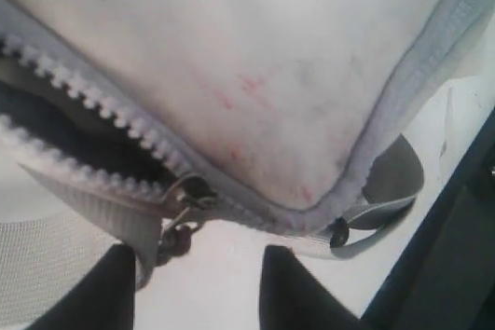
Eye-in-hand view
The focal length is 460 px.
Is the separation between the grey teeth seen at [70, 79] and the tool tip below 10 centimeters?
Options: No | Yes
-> Yes
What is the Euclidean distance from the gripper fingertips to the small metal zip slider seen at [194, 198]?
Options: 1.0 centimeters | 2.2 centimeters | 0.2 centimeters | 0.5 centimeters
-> 2.2 centimeters
